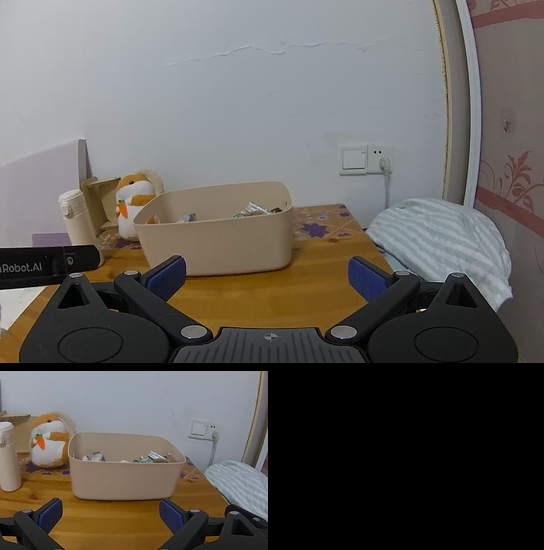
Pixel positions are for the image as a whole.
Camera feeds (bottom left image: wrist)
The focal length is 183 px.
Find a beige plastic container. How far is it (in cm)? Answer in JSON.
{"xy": [126, 478], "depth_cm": 41.3}
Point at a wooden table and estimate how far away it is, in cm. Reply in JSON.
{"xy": [112, 517], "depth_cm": 40.4}
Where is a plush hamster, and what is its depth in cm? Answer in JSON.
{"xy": [49, 443], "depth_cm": 52.0}
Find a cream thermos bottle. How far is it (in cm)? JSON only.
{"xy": [5, 456], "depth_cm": 39.5}
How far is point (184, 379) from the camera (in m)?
0.64
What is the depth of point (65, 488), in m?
0.49
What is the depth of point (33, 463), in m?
0.59
